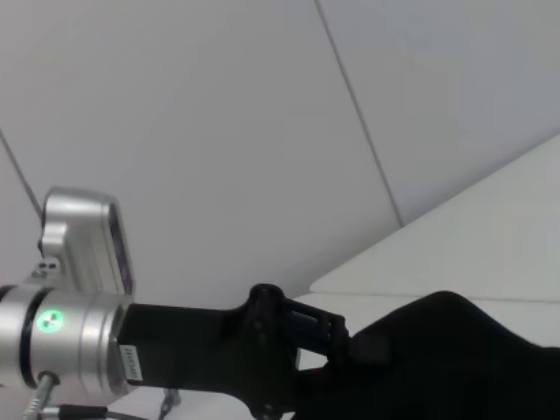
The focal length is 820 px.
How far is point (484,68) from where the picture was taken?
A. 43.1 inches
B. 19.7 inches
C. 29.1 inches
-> A
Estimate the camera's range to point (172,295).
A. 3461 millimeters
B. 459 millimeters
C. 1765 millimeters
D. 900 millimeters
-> D
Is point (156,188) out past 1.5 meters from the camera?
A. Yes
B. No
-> B
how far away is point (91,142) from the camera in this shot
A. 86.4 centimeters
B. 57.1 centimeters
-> A
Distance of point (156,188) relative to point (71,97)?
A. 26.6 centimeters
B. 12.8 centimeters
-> B
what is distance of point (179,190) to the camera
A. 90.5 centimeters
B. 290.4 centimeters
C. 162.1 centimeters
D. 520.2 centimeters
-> A
